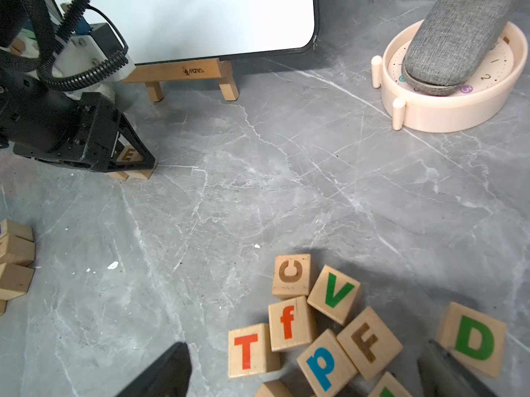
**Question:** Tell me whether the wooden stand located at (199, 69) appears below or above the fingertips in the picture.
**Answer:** above

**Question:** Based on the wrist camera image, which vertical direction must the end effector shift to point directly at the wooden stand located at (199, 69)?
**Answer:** up

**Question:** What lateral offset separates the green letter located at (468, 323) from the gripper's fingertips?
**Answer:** right by 103 mm

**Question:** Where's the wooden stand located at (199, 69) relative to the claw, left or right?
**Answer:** left

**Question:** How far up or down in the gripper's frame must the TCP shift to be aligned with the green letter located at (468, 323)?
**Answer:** down by 34 mm

